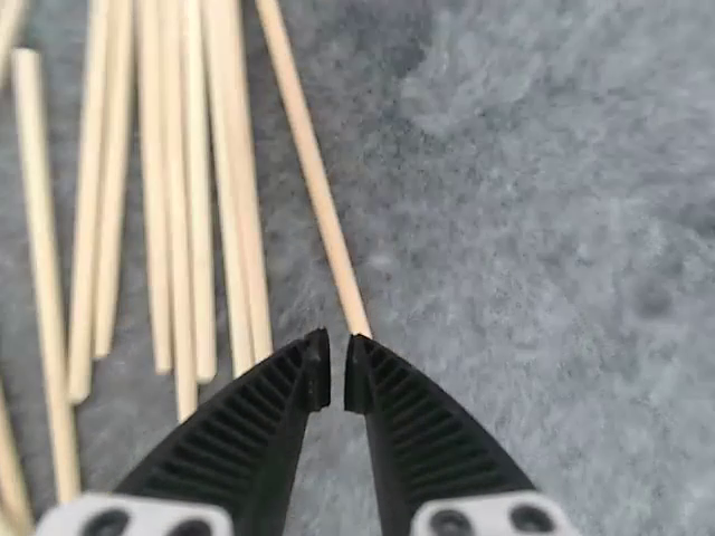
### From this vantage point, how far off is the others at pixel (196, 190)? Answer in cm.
14.7

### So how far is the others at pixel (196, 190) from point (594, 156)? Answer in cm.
12.3

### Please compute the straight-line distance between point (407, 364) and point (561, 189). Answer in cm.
8.2

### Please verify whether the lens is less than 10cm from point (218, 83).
no

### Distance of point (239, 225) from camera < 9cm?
no

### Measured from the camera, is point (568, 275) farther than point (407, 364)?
yes

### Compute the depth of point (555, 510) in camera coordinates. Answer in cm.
7.5

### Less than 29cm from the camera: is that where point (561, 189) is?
yes

